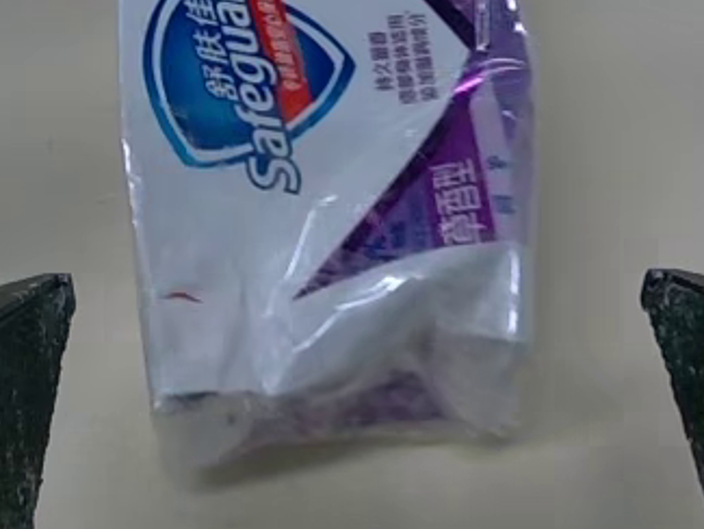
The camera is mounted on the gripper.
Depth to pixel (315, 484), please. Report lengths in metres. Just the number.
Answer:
0.135
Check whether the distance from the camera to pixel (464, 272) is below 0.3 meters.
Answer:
Yes
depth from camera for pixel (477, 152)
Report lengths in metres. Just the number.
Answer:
0.119
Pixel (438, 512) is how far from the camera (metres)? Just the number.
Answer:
0.134
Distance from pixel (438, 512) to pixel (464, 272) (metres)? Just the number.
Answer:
0.043
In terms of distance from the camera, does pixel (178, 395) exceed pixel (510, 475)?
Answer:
No
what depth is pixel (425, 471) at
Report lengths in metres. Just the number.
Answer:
0.137
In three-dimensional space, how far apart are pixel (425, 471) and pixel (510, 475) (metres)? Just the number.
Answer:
0.013
